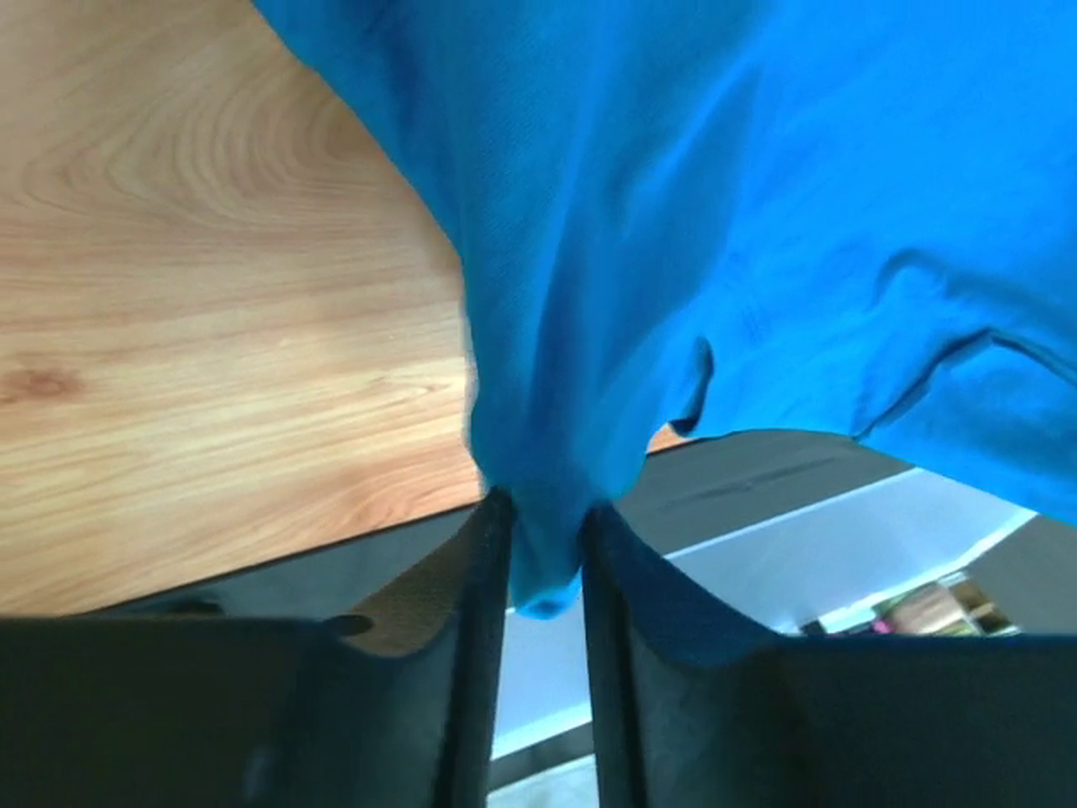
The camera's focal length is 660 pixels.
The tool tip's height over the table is 67 millimetres.
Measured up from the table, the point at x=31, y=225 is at 0 millimetres.
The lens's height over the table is 135 millimetres.
